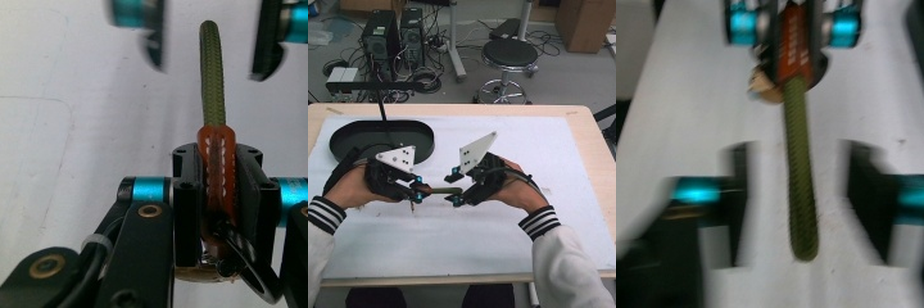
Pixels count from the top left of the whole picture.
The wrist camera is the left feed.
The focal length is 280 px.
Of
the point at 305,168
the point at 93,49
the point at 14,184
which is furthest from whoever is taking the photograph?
the point at 93,49

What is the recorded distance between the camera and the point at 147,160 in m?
0.25

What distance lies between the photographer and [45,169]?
0.26m

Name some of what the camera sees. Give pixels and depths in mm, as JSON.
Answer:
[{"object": "olive-green ribbed shaft", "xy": [210, 77], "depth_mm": 104}, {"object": "orange grip", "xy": [214, 145], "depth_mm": 94}]

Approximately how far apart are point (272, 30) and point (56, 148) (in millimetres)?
211

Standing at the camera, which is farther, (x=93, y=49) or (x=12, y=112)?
(x=93, y=49)

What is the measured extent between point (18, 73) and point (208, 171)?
0.29m

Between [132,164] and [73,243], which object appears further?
[132,164]

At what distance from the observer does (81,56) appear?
0.31 meters

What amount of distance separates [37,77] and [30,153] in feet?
0.29

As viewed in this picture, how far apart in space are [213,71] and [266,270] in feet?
0.23

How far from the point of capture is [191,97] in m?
0.27

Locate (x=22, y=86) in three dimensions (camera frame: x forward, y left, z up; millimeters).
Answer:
(306, 135, 70)

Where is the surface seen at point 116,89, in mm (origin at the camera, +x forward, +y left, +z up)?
(288, 37, 65)

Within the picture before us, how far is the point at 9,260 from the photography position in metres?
0.23

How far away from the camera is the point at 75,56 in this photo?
1.030 feet

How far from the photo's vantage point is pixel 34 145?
0.897 ft

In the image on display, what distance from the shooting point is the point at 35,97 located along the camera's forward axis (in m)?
0.30
